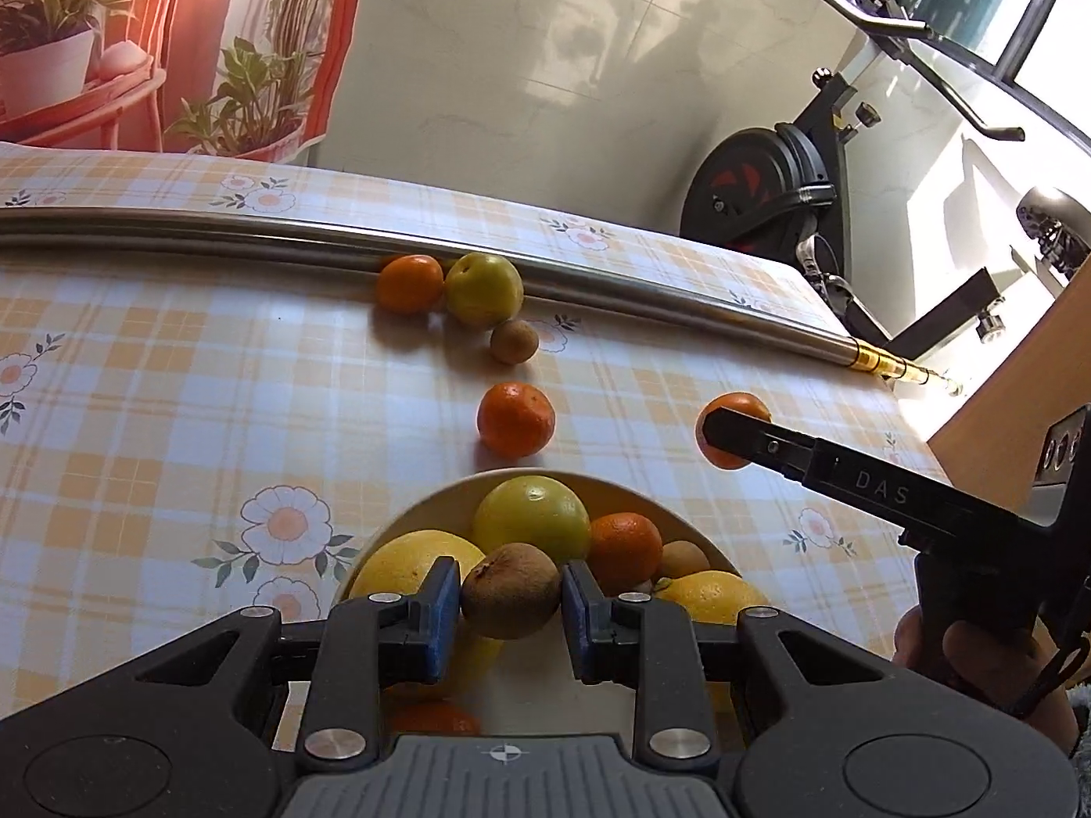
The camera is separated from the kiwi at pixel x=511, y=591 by 14cm.
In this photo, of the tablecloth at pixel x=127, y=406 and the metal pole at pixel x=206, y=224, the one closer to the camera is the tablecloth.
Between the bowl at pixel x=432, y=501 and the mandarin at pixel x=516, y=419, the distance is 7cm.
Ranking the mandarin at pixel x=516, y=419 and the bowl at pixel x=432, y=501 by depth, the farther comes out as the mandarin.
